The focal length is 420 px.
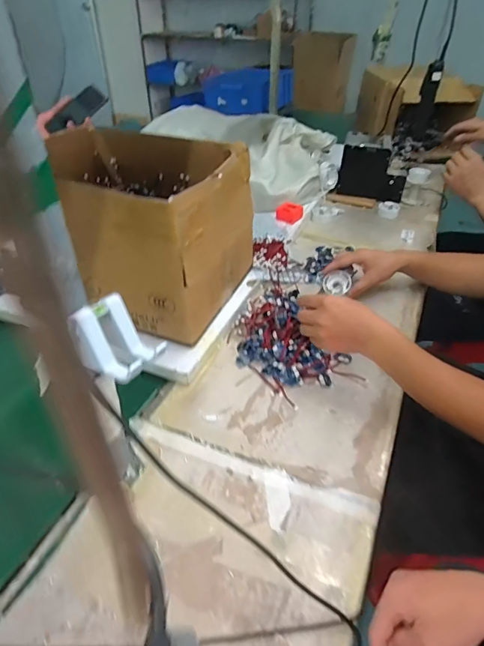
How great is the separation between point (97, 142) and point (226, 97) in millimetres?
1175

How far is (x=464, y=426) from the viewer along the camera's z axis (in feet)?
1.859

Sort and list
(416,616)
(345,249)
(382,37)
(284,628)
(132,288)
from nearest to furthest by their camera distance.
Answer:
(416,616)
(284,628)
(132,288)
(345,249)
(382,37)

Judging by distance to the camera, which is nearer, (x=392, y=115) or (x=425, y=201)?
(x=425, y=201)

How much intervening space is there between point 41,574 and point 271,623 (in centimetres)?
25.4

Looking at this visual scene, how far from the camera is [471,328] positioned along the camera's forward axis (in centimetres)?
114.0

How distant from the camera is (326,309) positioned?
0.589 meters

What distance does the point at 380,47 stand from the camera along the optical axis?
1.460 meters

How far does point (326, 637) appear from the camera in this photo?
1.363 feet

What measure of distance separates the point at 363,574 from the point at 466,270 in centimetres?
58.7

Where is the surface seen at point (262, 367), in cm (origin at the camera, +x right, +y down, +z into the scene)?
(3.4, 7.3, 69.3)

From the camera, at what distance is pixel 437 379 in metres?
0.565

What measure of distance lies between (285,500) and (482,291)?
57.3cm

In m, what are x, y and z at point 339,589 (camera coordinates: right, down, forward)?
(0.103, 0.280, 0.447)

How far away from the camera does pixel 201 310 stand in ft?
2.240

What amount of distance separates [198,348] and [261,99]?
1469mm

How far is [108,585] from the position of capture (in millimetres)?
455

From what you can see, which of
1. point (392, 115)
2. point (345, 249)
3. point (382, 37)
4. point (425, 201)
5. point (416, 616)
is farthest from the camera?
point (382, 37)

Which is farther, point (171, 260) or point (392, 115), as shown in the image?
point (392, 115)

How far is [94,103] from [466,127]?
1.012 metres

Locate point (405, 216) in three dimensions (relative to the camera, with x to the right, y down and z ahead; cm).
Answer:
(43.0, -28.0, 111.3)

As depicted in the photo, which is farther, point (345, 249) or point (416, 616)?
point (345, 249)

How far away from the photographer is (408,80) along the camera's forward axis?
3.987 ft
